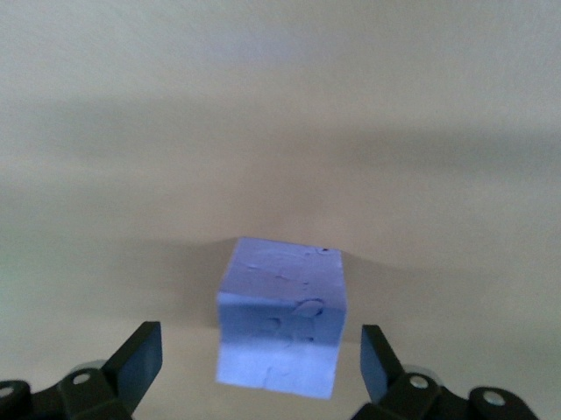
The real width of the purple block at (x=280, y=324) is roughly 2.3 inches.
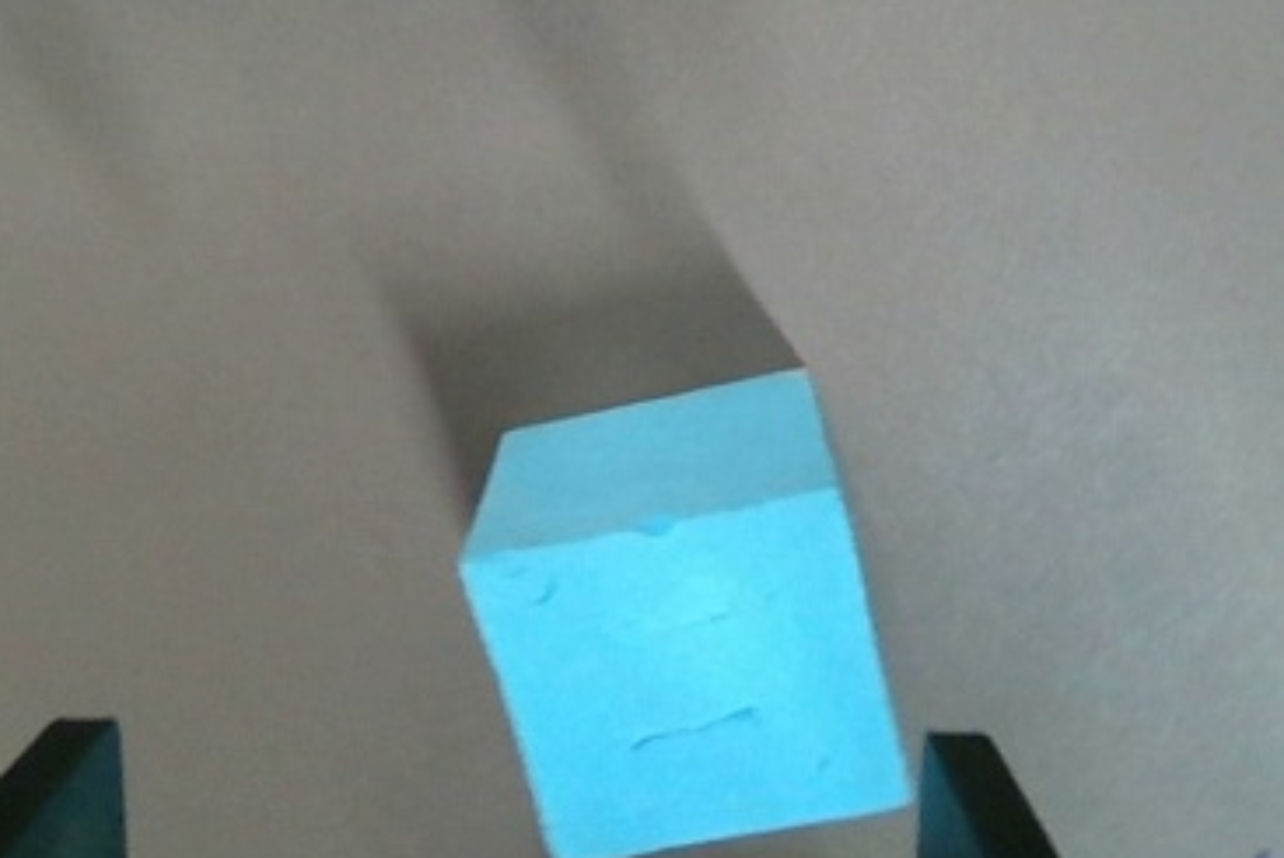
The real width of the light blue block at (x=669, y=625) is roughly 2.4 inches.
